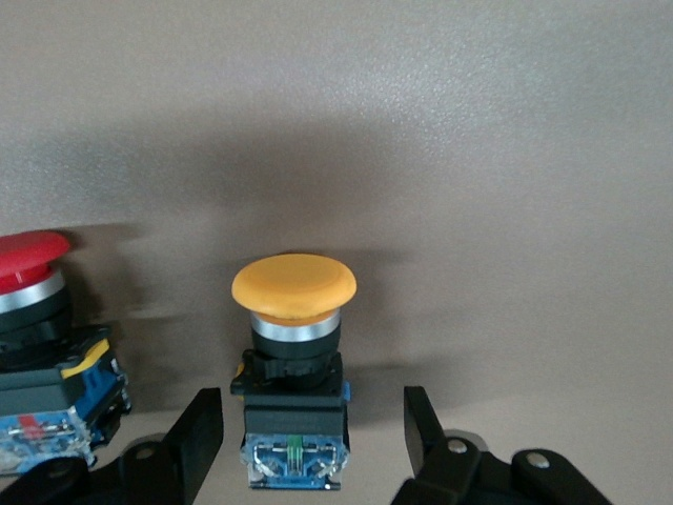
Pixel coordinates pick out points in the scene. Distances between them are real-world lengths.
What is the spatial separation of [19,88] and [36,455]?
12.2 cm

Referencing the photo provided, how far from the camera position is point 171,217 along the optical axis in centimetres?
14.5

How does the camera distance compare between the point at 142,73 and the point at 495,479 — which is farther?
the point at 142,73

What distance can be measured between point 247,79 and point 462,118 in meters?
0.073

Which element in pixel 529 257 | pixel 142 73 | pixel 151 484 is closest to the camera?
pixel 151 484

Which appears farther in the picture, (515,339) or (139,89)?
(515,339)

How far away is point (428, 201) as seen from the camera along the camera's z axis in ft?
0.476

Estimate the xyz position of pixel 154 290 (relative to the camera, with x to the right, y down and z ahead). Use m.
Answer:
(-0.070, 0.014, 0.153)

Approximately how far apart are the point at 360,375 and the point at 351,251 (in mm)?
52

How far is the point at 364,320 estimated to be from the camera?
6.23 inches

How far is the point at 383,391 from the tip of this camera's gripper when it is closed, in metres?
0.029

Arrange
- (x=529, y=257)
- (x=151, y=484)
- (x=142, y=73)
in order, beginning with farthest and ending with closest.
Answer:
(x=529, y=257)
(x=142, y=73)
(x=151, y=484)

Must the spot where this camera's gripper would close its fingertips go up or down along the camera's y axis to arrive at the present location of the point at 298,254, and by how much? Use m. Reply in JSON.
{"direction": "up", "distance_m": 0.060}

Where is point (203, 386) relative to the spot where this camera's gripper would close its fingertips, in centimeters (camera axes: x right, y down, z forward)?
(-4.4, -0.6, 0.1)

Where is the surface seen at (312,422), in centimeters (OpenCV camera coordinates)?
(-0.9, 5.6, 13.5)

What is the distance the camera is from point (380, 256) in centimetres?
15.1

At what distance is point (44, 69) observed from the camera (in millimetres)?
130

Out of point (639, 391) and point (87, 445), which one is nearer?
point (87, 445)

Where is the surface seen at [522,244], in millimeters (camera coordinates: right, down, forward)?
(68, -4, 151)

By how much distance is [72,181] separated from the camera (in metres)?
0.140

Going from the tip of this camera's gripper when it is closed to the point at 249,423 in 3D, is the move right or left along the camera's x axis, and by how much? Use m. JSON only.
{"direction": "left", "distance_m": 0.019}

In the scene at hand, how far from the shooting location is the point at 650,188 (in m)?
0.146

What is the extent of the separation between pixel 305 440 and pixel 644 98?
0.163 metres

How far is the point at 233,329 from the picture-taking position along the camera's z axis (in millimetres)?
158

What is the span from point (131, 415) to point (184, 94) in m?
0.129

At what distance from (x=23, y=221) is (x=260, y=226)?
0.084 metres

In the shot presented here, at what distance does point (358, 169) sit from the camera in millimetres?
142
